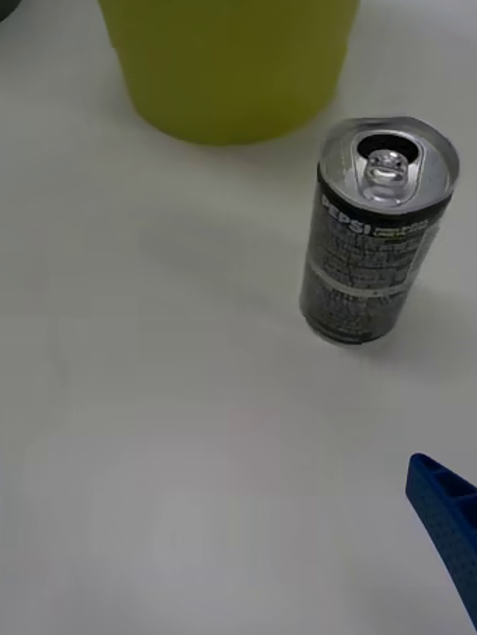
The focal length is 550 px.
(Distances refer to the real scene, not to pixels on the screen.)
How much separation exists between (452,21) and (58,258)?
0.349m

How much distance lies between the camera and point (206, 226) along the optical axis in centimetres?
33.0

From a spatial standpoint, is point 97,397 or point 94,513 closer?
point 94,513

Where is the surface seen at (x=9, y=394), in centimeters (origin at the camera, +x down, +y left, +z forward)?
(3.8, 11.3, 26.4)

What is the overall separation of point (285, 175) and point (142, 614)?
0.258m

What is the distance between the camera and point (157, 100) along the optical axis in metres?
0.352

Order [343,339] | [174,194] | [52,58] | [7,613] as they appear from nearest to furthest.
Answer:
[7,613] → [343,339] → [174,194] → [52,58]

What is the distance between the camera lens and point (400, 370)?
0.277 metres

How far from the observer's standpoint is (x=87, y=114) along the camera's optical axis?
0.390 metres

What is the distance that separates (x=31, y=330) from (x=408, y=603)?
0.217 metres

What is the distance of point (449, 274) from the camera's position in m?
0.308

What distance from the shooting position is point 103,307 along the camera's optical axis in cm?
29.7

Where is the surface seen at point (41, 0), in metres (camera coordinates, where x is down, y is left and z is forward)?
(-0.282, 0.174, 0.475)

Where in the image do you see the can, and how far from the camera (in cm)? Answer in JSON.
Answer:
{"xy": [375, 240], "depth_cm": 21.4}

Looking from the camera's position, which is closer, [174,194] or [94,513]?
[94,513]

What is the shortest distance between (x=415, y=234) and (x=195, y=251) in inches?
5.51

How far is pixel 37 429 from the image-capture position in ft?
0.834

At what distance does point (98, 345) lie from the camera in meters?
0.283
